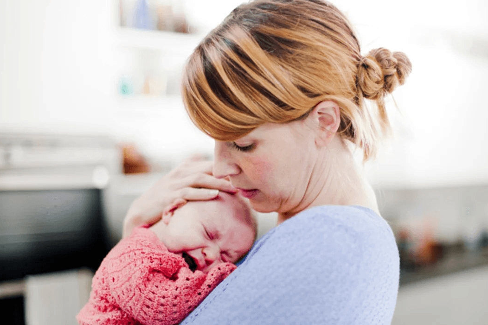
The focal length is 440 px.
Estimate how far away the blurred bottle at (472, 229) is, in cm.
352.1
